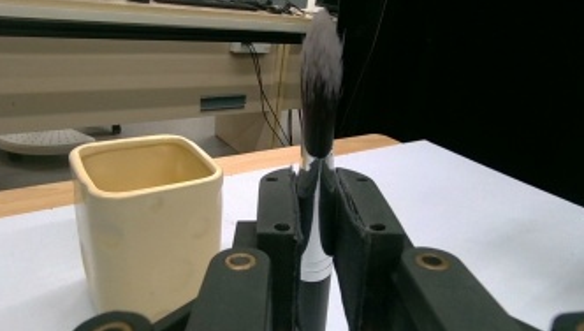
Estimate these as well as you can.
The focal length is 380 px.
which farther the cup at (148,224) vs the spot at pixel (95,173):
The spot at pixel (95,173)
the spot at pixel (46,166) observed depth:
67.4 inches
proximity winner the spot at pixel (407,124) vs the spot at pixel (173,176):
The spot at pixel (173,176)
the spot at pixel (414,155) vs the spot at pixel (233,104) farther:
The spot at pixel (233,104)
